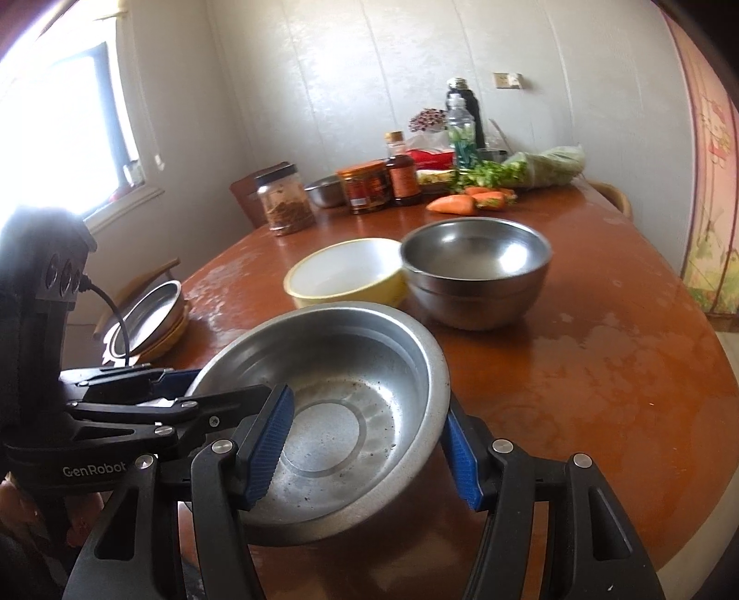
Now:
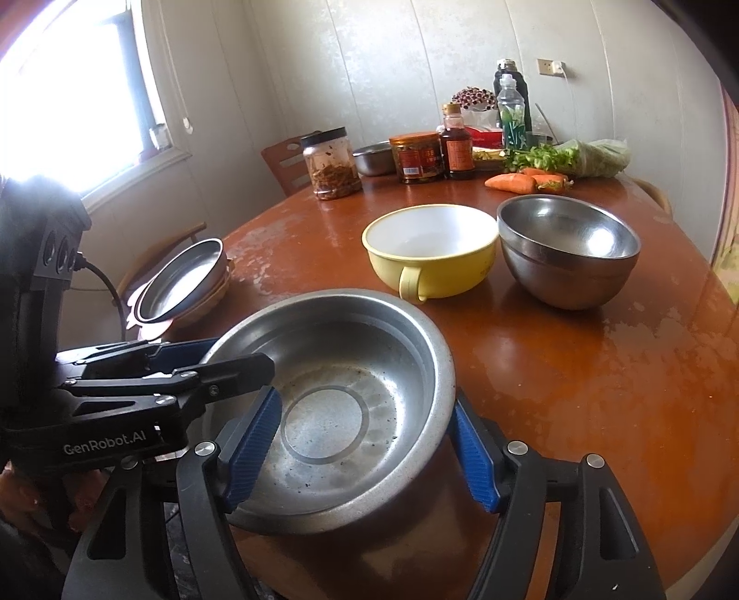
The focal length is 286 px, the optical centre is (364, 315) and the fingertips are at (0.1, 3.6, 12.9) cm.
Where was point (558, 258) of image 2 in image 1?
[458, 286]
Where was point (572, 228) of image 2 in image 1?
[483, 248]
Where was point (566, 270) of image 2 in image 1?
[467, 297]
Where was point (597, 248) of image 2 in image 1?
[509, 265]
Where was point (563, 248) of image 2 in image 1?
[464, 275]
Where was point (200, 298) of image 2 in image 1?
[161, 336]
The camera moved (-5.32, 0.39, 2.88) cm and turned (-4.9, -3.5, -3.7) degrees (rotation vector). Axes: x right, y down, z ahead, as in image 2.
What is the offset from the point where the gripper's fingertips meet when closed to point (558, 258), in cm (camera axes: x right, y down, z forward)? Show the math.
Same point in image 1: (458, 286)
Lens distortion: too large to triangulate
Depth by eye: about 13.9 cm
Right of the camera: about 11.6 cm
Down from the camera: about -3.4 cm
From the fingertips = (right, down, depth) - fingertips = (11.6, -3.4, 13.9) - (0.1, 3.6, 12.9) = (11.5, -7.0, 1.0) cm
Between the fingers? no
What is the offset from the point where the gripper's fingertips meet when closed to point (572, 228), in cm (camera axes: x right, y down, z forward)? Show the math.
Same point in image 1: (483, 248)
Lens distortion: too large to triangulate
Depth by eye: about 18.8 cm
Right of the camera: about 17.8 cm
Down from the camera: about -7.4 cm
From the fingertips = (right, down, depth) - fingertips = (17.8, -7.4, 18.8) - (0.1, 3.6, 12.9) = (17.7, -11.0, 5.9) cm
Between the fingers? no
